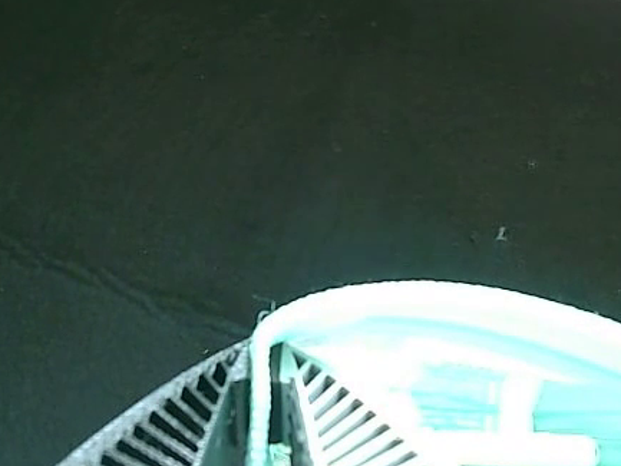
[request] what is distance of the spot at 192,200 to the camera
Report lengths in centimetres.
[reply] About 32.8 cm from the camera.
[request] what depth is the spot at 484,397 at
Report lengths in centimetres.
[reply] Maybe 14.3 cm.
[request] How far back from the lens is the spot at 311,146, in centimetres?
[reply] The spot at 311,146 sits about 33.7 cm away.
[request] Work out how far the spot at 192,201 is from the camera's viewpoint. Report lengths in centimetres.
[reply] Its depth is about 32.8 cm.
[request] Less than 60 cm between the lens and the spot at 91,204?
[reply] yes
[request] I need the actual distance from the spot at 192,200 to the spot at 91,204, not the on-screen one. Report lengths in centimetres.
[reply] I'd say 5.1 cm.
